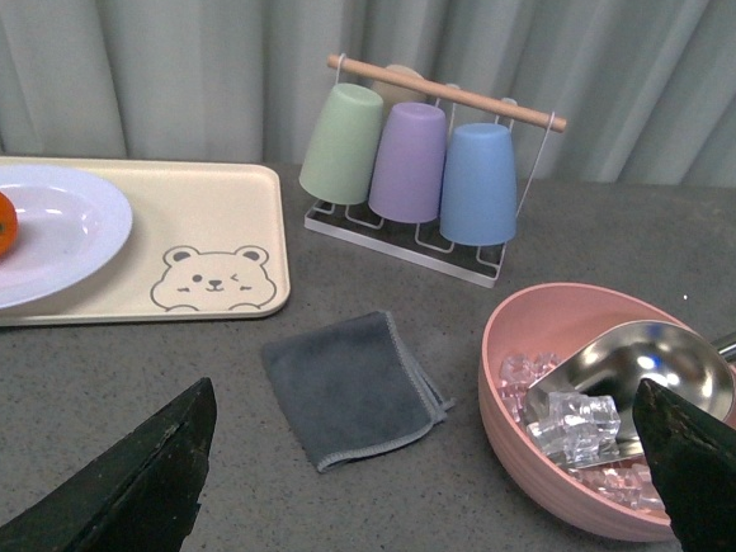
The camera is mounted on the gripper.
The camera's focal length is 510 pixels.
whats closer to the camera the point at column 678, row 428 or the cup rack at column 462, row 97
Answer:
point at column 678, row 428
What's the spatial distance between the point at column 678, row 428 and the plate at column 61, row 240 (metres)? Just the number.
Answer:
0.567
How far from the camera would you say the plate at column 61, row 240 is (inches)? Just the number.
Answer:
20.3
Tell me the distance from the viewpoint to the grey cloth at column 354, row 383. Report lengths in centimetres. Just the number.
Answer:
41.9
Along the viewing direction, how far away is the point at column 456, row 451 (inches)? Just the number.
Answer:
15.4
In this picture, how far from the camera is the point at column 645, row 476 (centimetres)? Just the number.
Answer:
9.1
